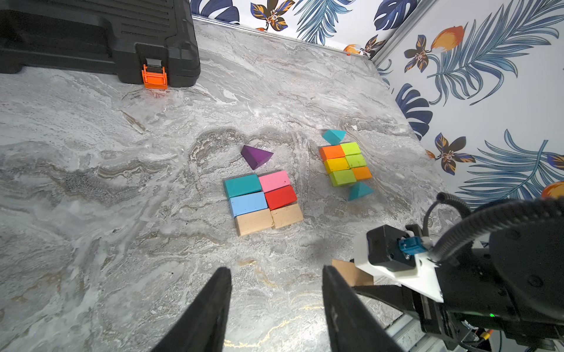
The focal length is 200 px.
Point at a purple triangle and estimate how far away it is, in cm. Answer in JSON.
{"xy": [257, 156], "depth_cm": 37.5}
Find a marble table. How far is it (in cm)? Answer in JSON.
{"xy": [91, 152], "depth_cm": 28.3}
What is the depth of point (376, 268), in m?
0.203
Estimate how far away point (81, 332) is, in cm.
21.0
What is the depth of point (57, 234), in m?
0.234
